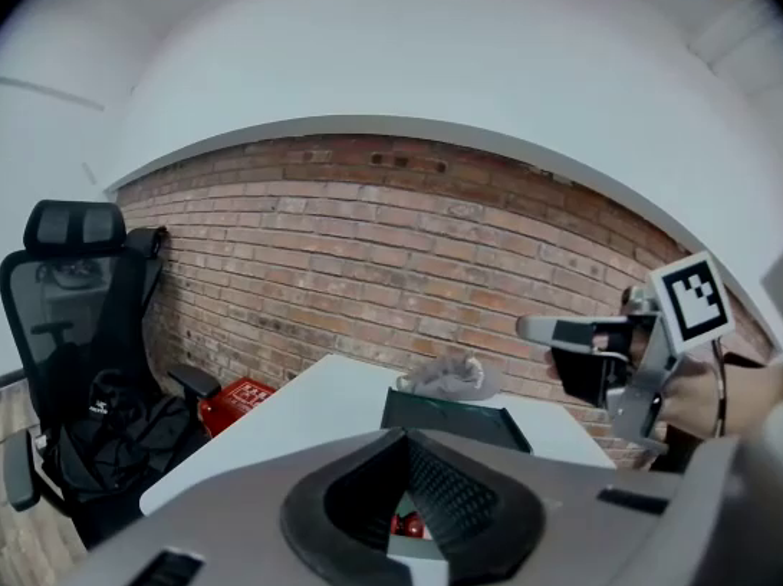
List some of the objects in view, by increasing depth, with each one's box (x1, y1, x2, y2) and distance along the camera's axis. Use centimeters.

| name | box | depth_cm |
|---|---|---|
| dark green tray | [381, 389, 533, 454] | 36.0 |
| small red object | [200, 378, 274, 437] | 61.0 |

